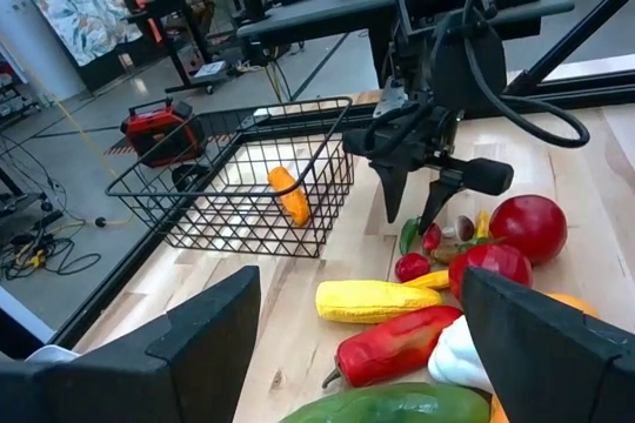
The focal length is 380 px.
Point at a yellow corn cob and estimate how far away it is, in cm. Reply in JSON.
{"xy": [354, 301], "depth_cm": 35.8}
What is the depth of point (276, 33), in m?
0.996
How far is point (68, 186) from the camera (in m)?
3.123
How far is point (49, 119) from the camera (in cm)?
467.2
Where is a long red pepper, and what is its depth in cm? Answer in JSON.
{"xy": [383, 353], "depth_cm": 31.4}
